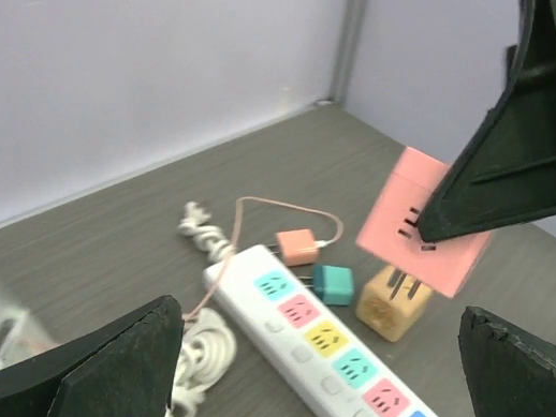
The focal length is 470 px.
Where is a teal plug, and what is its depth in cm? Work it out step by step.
Position in the image: (332, 278)
Opposite edges: (312, 284), (353, 286)
Size in pixels = √((353 - 312)² + (286 - 284)²) = 41 px
True size ≈ 4.6 cm
Distance = focal length × true size / size in pixels = 470 × 4.6 / 41 = 52.7 cm
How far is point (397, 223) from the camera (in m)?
0.244
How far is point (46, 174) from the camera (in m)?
0.556
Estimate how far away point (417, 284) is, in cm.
49.2
